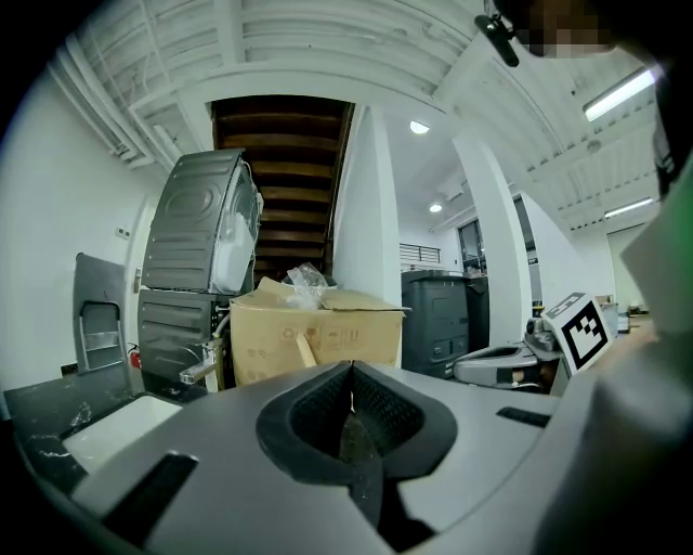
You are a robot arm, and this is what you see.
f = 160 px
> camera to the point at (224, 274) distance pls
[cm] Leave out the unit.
68
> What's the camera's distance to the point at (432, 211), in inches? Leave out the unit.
226
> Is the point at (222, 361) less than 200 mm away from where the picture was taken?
No
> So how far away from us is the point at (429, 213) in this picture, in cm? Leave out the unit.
589
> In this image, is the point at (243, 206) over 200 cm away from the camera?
No
